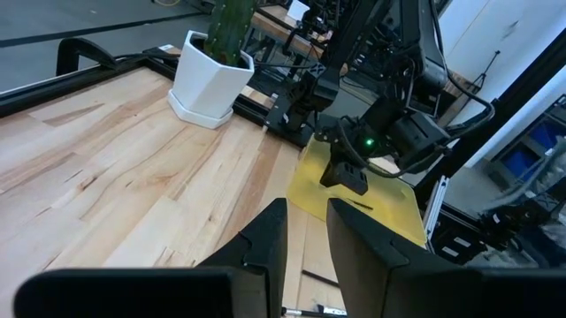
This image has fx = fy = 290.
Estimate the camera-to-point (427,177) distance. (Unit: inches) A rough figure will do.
27
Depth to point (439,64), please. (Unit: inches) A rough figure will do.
17
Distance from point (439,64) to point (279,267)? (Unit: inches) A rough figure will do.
18
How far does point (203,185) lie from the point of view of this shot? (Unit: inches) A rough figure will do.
18
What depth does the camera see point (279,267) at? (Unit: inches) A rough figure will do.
3
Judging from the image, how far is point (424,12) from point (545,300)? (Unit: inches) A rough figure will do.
20
